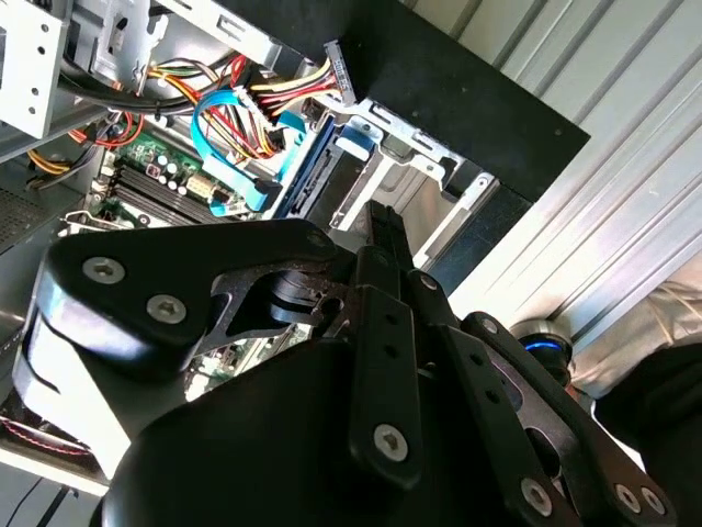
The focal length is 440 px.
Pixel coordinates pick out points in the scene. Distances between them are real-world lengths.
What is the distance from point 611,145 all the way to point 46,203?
18.97 inches

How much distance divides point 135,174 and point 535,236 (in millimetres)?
363

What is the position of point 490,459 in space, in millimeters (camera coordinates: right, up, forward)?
(23, -33, 71)

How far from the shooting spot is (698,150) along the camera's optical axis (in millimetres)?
348

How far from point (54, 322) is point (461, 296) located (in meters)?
0.408

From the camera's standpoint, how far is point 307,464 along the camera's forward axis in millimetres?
64

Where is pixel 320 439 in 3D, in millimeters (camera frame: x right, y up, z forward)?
(-5, -28, 69)

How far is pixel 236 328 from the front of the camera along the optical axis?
10.8 centimetres

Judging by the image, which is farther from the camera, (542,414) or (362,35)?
(362,35)

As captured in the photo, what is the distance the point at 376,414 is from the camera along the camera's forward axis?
0.069m

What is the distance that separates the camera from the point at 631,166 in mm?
359

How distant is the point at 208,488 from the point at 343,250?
0.080m

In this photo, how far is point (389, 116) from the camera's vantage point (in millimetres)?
189

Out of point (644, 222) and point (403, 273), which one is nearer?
point (403, 273)

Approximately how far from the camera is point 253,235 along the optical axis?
10.4 cm

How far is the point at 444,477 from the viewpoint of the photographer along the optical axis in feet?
0.237

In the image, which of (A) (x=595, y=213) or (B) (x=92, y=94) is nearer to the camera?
(B) (x=92, y=94)
